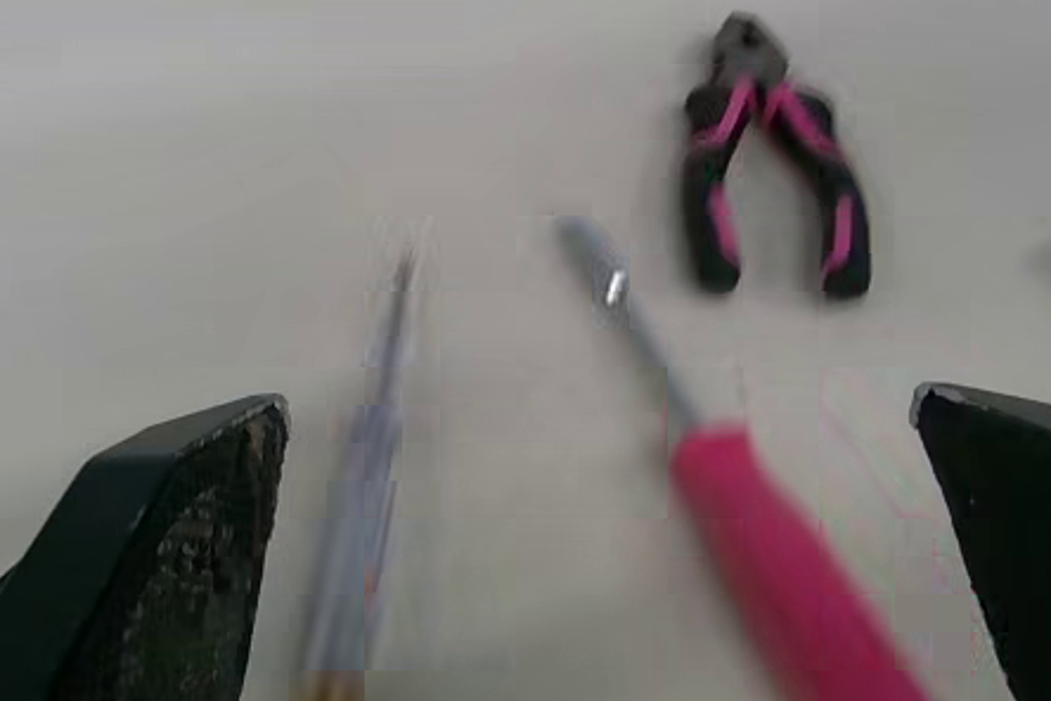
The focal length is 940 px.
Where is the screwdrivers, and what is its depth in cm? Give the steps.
Position in the image: (353, 517)
Edges: (329, 484), (394, 498)
Size in the image = sqrt((394 - 329)**2 + (498 - 484)**2) = 66 px
Real size ~ 1.5 cm
Distance = focal length * real size / size in the image = 940 * 1.5 / 66 = 21.4 cm
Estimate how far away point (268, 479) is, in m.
0.10
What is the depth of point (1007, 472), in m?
0.09
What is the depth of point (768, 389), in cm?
22.9
